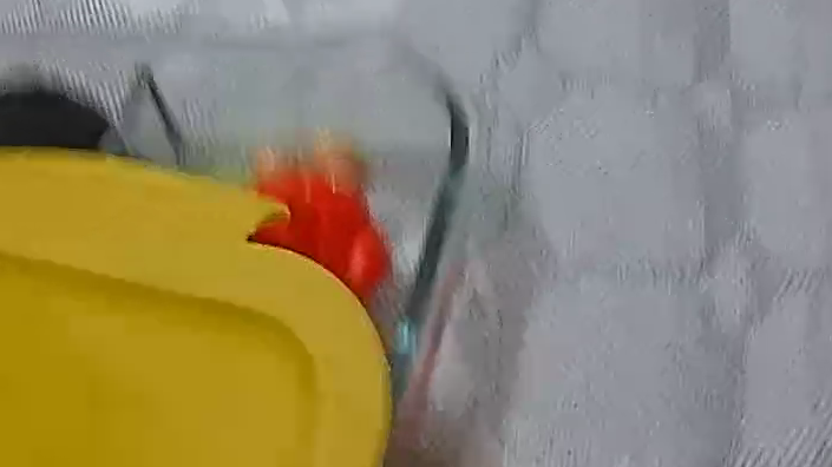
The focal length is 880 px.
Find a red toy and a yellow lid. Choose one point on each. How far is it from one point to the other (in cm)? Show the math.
Red toy: at (329, 223), depth ≈ 21.8 cm
Yellow lid: at (1, 350), depth ≈ 17.7 cm
Difference in the image plane ≈ 7.6 cm
Depth difference = 21.8 - 17.7 = 4.1 cm
Straight-line distance = √(difference in the image plane² + depth difference²) = √(7.6² + 4.1²) = 8.6 cm
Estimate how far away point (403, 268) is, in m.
0.259
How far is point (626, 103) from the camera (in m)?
0.272
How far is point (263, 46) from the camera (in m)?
0.318
